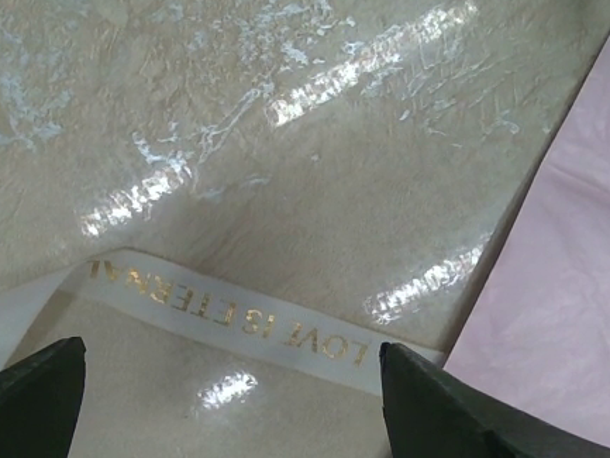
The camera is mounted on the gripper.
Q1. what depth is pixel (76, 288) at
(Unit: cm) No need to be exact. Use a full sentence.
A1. Pixel (76, 288) has a depth from the camera of 20 cm.

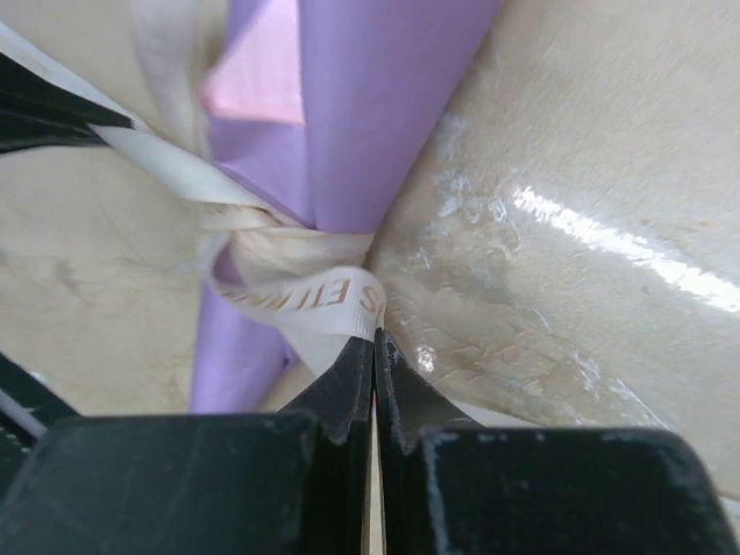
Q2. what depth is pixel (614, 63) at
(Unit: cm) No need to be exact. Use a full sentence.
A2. Pixel (614, 63) has a depth from the camera of 18 cm.

